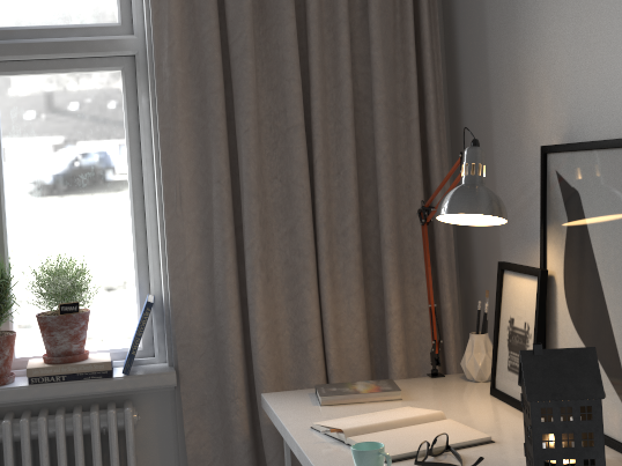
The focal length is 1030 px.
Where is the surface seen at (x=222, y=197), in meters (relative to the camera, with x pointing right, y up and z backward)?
(-0.25, 0.10, -2.89)

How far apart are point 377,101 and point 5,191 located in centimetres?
113

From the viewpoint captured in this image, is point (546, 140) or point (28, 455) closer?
point (546, 140)

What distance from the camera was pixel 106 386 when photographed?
9.52 ft

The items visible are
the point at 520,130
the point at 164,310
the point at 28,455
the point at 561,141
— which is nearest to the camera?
the point at 561,141

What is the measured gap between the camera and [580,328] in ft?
7.27

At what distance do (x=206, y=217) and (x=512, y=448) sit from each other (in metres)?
1.18

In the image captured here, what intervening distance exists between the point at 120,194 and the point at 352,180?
71 cm

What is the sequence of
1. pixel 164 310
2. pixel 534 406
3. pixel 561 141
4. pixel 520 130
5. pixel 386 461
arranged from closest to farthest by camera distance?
1. pixel 534 406
2. pixel 386 461
3. pixel 561 141
4. pixel 520 130
5. pixel 164 310

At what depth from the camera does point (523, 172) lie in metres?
2.63

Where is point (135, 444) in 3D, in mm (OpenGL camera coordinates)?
(-512, -617, -3016)

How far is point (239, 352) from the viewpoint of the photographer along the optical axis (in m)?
2.92

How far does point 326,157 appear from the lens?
2969 mm

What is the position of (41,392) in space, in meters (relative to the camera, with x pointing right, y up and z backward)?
(-0.75, -0.44, -2.87)

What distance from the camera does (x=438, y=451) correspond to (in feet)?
6.88

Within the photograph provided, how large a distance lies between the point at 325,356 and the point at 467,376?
0.46 m

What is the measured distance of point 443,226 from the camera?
2993 millimetres

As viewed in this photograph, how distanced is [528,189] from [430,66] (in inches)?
22.5

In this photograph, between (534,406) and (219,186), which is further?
(219,186)

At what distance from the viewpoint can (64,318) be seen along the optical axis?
289 cm

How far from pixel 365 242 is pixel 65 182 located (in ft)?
3.01

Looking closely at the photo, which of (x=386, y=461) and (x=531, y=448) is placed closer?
(x=531, y=448)

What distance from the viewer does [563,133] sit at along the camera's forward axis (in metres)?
2.38
